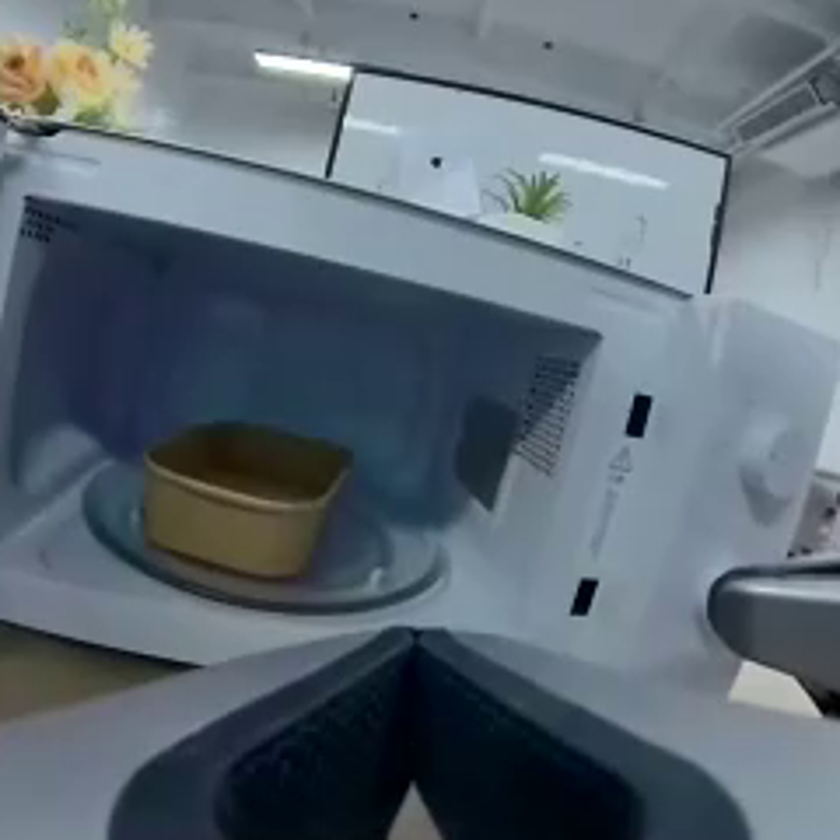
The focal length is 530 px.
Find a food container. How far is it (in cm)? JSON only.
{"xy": [236, 526], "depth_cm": 26.5}
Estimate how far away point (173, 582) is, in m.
0.25
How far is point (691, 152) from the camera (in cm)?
144.1
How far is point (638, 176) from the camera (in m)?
1.45
